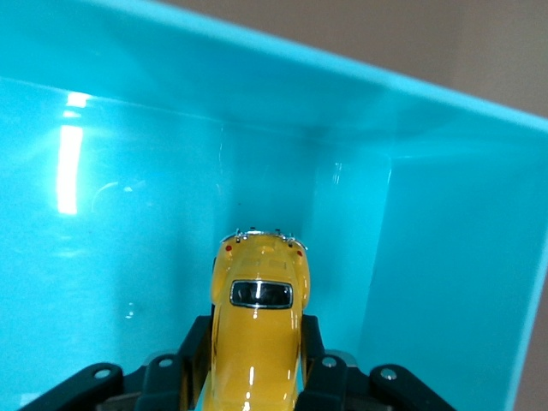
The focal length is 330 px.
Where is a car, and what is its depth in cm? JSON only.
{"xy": [256, 300], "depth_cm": 13.9}
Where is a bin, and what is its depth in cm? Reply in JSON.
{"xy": [128, 214], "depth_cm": 17.3}
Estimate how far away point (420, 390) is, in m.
0.099
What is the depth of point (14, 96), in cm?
14.7
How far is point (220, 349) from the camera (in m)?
0.137
